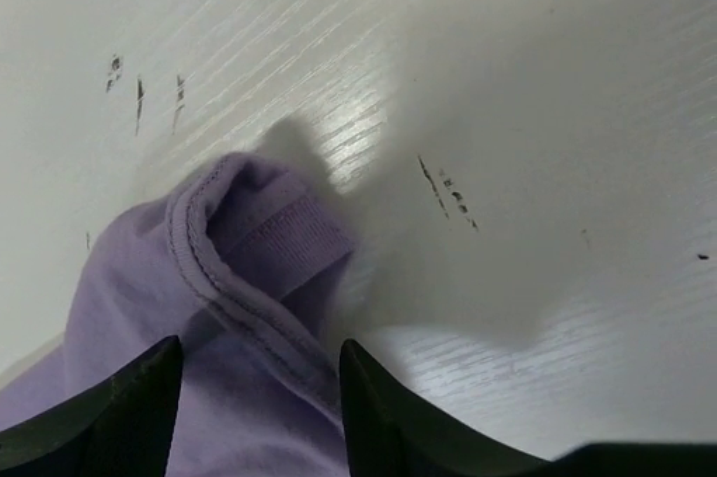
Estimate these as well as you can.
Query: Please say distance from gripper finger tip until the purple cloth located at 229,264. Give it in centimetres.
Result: Something like 2.5 cm.
